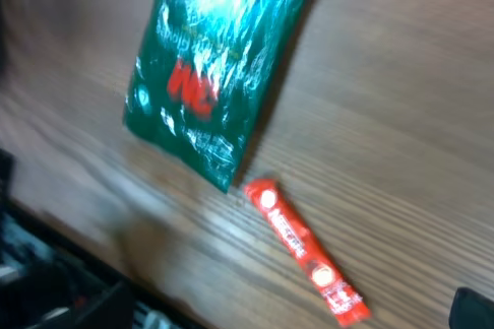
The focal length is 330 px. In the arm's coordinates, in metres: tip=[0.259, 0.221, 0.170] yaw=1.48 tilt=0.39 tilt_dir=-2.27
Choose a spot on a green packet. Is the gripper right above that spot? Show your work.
Green packet: pixel (214, 40)
Spot straight below the gripper: (366, 178)
Gap right in the picture ≈ -0.131 m
Gap up in the picture ≈ 0.114 m
Picture right, in the arm's axes = (cos(yaw), sin(yaw)) = (cos(1.48), sin(1.48)) = (0.091, 0.996)
Picture up, in the arm's axes = (-sin(yaw), cos(yaw)) = (-0.996, 0.091)
Move = gap right · picture right + gap up · picture up = -0.131 · (0.091, 0.996) + 0.114 · (-0.996, 0.091) = (-0.125, -0.120) m
Goal = tip + move = (0.259, 0.221) + (-0.125, -0.120) = (0.134, 0.101) m
Distance to move = √((-0.125)² + (-0.120)²) = 0.173 m
Lined up (within 0.02 m)? 0.173 ≥ 0.02, so no
